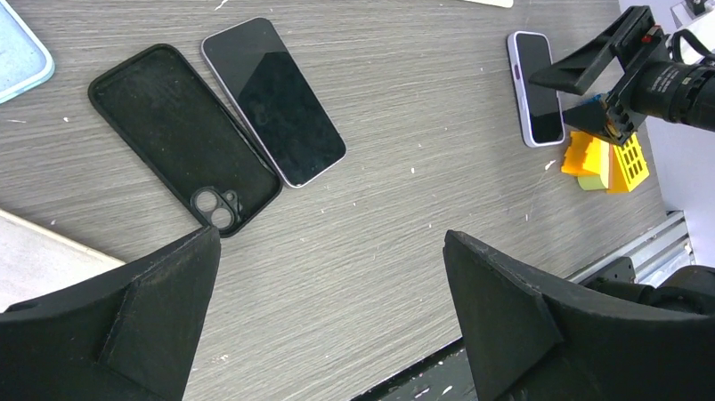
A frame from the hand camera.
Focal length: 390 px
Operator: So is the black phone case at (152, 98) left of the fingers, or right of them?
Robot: Left!
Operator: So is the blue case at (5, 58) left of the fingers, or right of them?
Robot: Left!
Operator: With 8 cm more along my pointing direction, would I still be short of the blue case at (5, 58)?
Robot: Yep.
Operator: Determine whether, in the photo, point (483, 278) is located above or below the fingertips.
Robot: Point (483, 278) appears below the fingertips in the photo.
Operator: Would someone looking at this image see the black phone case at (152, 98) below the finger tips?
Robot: Nope.
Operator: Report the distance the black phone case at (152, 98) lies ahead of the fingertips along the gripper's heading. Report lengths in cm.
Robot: Looks like 16.2 cm.
